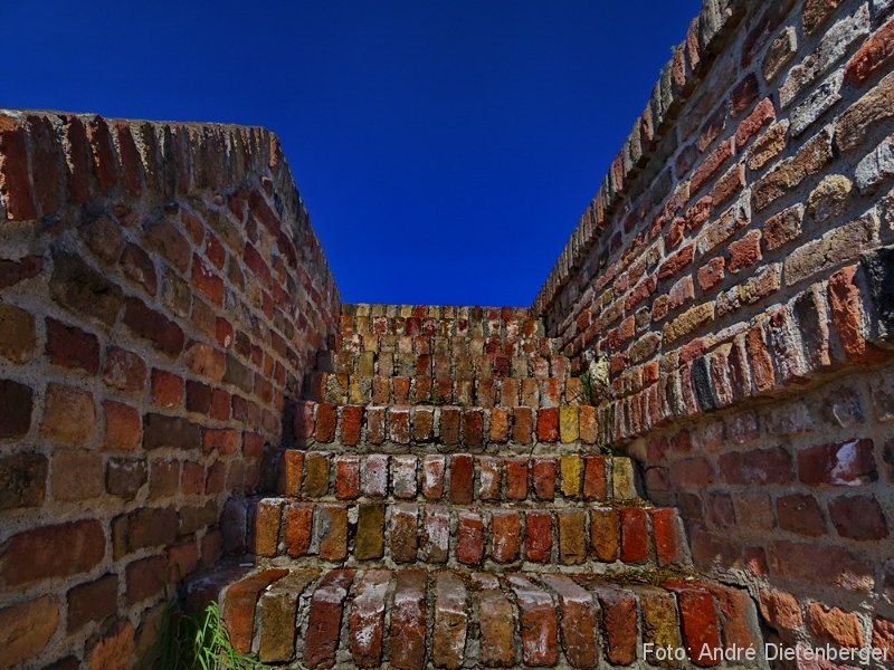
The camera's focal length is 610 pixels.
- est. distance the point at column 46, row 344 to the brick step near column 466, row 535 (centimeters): 91.3
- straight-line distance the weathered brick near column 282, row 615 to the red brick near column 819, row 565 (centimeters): 94.5
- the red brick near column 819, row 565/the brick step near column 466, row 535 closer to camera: red brick
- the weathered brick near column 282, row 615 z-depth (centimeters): 115.0
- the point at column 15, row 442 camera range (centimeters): 82.3
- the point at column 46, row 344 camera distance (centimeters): 86.9
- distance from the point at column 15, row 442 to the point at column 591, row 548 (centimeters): 112.9
